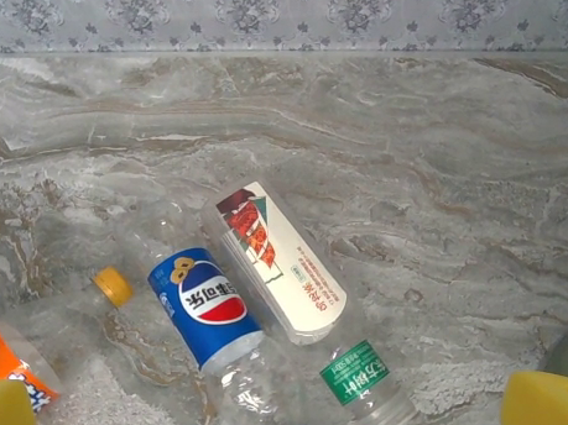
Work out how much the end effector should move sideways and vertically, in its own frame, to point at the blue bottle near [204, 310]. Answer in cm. left: 3.9, then down: 12.5
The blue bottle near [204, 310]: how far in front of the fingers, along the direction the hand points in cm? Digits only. 19.9
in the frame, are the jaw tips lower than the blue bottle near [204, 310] yes
